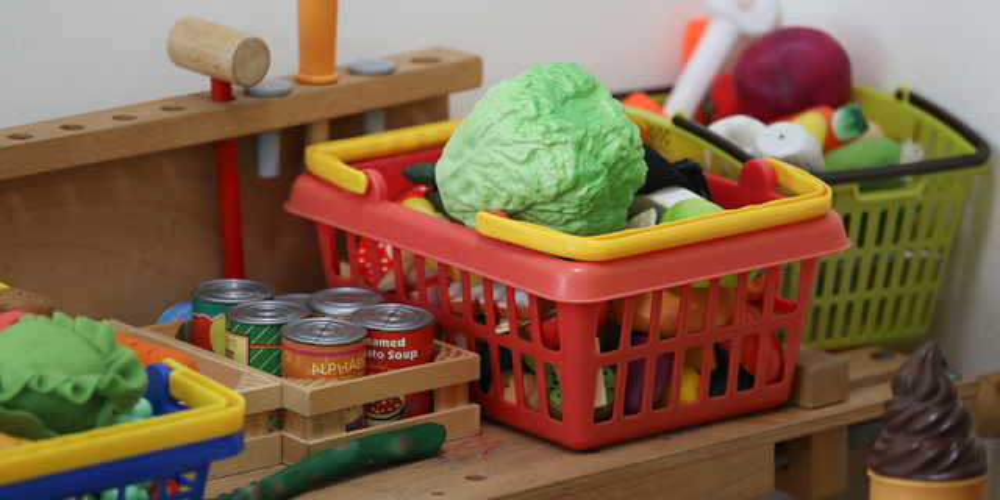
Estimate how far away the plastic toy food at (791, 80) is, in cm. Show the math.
Edges: (732, 74), (851, 74)
Real span ~ 9.2 cm
Span in pixels = 851 - 732 = 119 px
Focal length ~ 2410 px
Distance = focal length * real span / span in pixels = 2410 * 9.2 / 119 = 186.3 cm
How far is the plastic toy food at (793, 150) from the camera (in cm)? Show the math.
Edges: (755, 142), (824, 163)
Real span ~ 5.3 cm
Span in pixels = sqrt((824 - 755)**2 + (163 - 142)**2) = 72 px
Distance = focal length * real span / span in pixels = 2410 * 5.3 / 72 = 177.4 cm
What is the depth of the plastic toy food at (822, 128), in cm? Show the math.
Edges: (767, 123), (868, 128)
Real span ~ 7.6 cm
Span in pixels = sqrt((868 - 767)**2 + (128 - 123)**2) = 101 px
Distance = focal length * real span / span in pixels = 2410 * 7.6 / 101 = 181.3 cm
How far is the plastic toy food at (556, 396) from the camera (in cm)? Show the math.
Edges: (547, 393), (614, 393)
Real span ~ 4.3 cm
Span in pixels = 614 - 547 = 67 px
Distance = focal length * real span / span in pixels = 2410 * 4.3 / 67 = 154.7 cm
